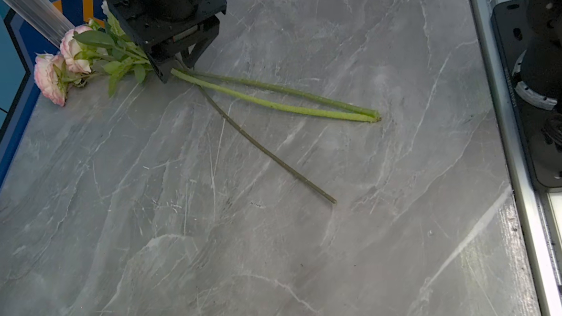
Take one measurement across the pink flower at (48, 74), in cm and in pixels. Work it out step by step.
Actual size: about 6.9 cm
Edge pixels: (48, 54), (50, 99)
Size in the image = sqrt((50 - 48)^2 + (99 - 54)^2) = 45 px
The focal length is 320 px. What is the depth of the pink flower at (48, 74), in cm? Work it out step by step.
Depth = focal length * actual size / size in the image = 320 * 6.9 / 45 = 49.1 cm
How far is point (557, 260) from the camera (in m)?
0.254
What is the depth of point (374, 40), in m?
0.386
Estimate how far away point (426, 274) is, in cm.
27.4
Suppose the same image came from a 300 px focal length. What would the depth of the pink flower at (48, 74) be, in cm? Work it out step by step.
Depth = focal length * actual size / size in the image = 300 * 6.9 / 45 = 46.0 cm
